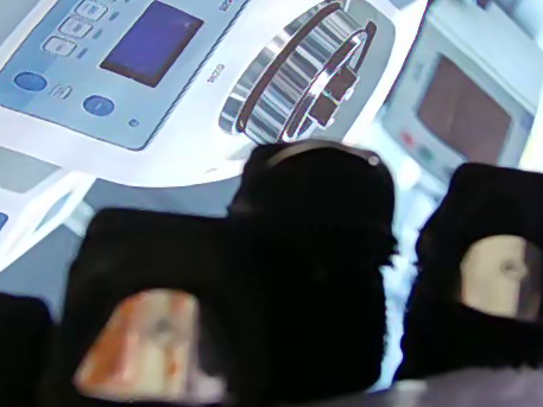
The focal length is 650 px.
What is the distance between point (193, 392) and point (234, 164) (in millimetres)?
694

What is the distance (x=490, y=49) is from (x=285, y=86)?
47.6cm

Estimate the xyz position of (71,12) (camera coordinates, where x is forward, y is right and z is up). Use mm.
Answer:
(710, -220, 211)

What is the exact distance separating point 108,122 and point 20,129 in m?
0.091

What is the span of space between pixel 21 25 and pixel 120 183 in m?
0.196

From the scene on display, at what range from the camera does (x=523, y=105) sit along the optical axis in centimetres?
111.6

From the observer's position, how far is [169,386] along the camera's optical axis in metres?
0.061

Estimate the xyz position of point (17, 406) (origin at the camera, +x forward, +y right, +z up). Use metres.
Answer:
(0.062, -0.025, -0.020)

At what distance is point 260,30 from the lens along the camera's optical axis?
850 millimetres

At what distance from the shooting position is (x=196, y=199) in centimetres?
71.0

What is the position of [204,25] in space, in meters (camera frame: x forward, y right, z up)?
(0.802, -0.083, 0.220)

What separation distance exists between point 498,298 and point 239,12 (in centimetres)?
80.7

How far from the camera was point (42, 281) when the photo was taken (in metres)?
0.601

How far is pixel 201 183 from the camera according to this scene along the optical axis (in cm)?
72.0

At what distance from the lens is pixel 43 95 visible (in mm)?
662

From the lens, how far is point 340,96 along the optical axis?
88.0 cm

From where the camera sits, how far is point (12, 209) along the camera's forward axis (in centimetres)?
60.9

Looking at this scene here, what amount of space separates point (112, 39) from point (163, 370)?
0.715 metres
